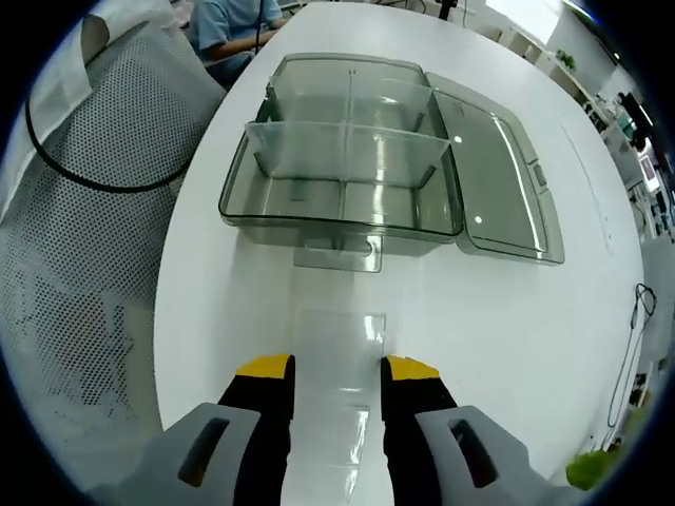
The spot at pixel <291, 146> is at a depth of 0.116 m.
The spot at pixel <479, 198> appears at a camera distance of 0.120 m.
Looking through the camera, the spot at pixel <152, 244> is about 0.135 m away.
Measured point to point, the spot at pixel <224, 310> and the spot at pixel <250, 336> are 0.024 m apart.
